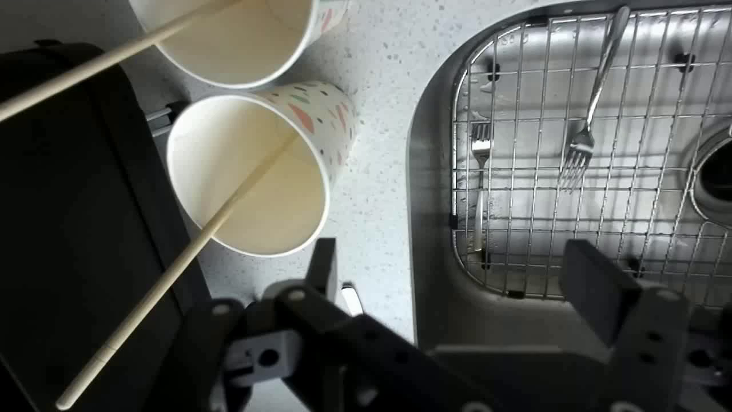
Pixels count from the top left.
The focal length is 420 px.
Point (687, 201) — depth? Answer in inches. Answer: about 20.1 in
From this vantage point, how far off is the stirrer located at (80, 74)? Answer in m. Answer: about 0.166 m
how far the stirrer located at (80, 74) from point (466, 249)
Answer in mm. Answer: about 512 mm
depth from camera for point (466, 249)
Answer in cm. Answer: about 59.7 cm
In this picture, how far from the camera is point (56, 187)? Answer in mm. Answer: about 214 mm
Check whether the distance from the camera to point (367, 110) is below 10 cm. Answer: no
